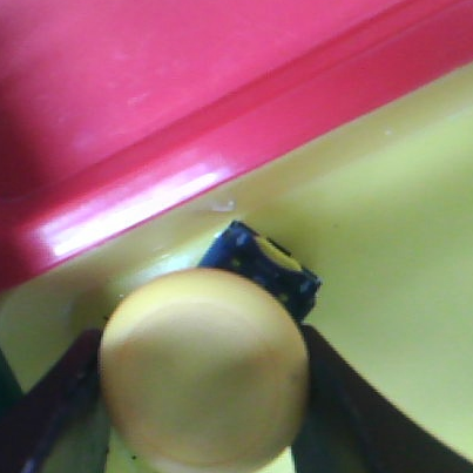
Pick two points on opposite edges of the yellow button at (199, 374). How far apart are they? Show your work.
Actual span ≈ 3.5 cm
Edges: (103, 382), (306, 367)
Span in pixels = √((306 - 103)² + (382 - 367)²) = 204 px
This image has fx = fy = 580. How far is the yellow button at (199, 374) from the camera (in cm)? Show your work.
Distance = focal length · actual span / span in pixels = 580 · 3.5 / 204 = 10.0 cm
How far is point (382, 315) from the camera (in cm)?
17.4
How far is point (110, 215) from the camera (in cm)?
15.2
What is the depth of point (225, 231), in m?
0.155
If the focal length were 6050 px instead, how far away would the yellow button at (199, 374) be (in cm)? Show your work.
Distance = focal length · actual span / span in pixels = 6050 · 3.5 / 204 = 103.8 cm
